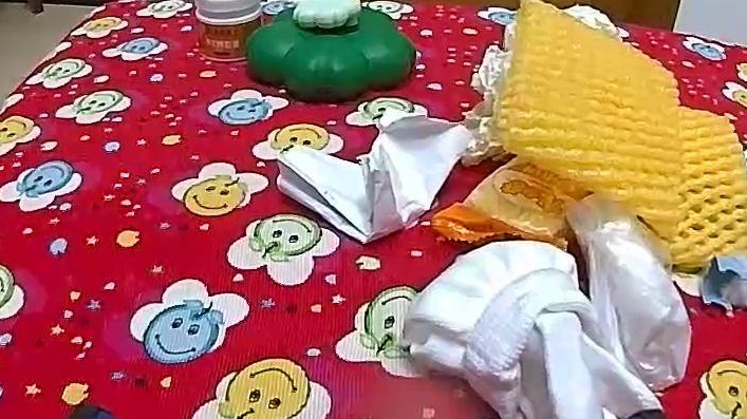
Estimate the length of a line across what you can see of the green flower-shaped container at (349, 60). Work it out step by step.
Real size ≈ 9.3 cm
Opposite edges: (246, 56), (414, 54)
Apparent size = √((414 - 246)² + (56 - 54)²) = 168 px
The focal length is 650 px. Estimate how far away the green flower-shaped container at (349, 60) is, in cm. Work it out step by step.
Distance = focal length × real size / apparent size = 650 × 9.3 / 168 = 36.0 cm
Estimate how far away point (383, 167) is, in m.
0.24
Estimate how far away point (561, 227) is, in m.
0.23
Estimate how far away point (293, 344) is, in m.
0.21
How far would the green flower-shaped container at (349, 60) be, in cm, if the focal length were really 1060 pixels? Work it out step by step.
Distance = focal length × real size / apparent size = 1060 × 9.3 / 168 = 58.7 cm
